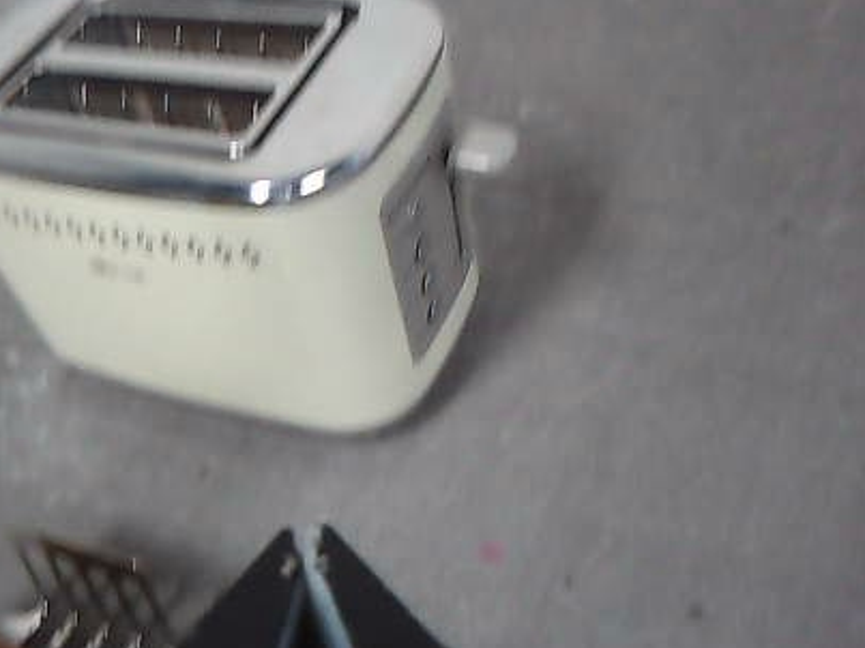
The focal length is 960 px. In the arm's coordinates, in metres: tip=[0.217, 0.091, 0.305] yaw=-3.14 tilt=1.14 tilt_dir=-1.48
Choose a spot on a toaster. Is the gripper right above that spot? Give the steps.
Toaster: pixel (207, 174)
Where the gripper would land: below the image
Gap right in the image ≈ -0.062 m
Gap up in the image ≈ 0.253 m
Image right, in the arm's axes = (cos(yaw), sin(yaw)) = (cos(-3.14), sin(-3.14)) = (-1.000, -0.002)
Image up, in the arm's axes = (-sin(yaw), cos(yaw)) = (0.002, -1.000)
Move = gap right * image right + gap up * image up = -0.062 * (-1.000, -0.002) + 0.253 * (0.002, -1.000) = (0.063, -0.253) m
Target = tip + move = (0.217, 0.091) + (0.063, -0.253) = (0.280, -0.162) m
Distance to move = sqrt(0.063^2 + (-0.253)^2) = 0.261 m
Lined up (within 0.02 m)? 0.261 >= 0.02, so no
